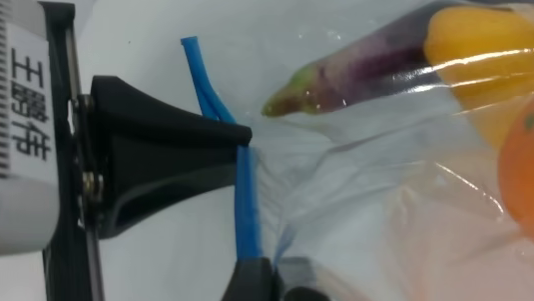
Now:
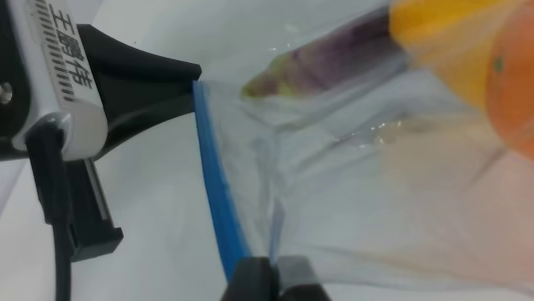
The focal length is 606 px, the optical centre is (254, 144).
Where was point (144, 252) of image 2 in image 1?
[138, 253]
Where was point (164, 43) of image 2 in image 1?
[158, 43]
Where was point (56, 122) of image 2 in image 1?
moved
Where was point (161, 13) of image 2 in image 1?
[155, 13]
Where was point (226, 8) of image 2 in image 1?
[220, 8]
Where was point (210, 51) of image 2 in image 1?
[204, 51]
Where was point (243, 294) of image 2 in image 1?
on the gripper
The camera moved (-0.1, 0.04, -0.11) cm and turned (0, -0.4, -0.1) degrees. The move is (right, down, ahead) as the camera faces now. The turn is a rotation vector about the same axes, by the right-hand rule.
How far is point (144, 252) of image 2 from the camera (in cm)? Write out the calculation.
In image 1: (138, 253)
Lens distortion: small
With the camera's turn undone = (138, 253) rotated by (0, 0.4, 0.1) degrees = (142, 253)
Parallax in x = 142 − 144 = -2 px, too small to triangulate
Estimated depth ≈ 50.7 cm
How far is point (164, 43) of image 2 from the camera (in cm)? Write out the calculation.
In image 1: (158, 43)
Lens distortion: small
With the camera's turn undone = (158, 43) rotated by (0, 0.4, 0.1) degrees = (163, 43)
Parallax in x = 163 − 164 = -1 px, too small to triangulate
Estimated depth ≈ 61.7 cm
